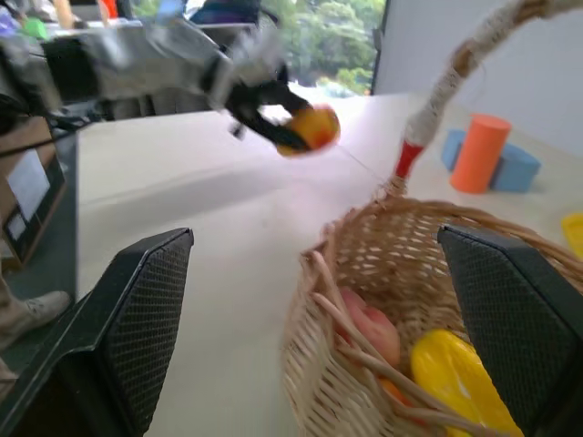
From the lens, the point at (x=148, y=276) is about 2.8 inches away.
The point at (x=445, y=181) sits 21.0 inches from the camera.
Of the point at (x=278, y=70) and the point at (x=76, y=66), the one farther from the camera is the point at (x=278, y=70).
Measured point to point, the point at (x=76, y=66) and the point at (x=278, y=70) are 7.2 inches apart.
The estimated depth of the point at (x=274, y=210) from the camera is 17.2 inches.
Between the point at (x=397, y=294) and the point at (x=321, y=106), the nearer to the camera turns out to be the point at (x=397, y=294).
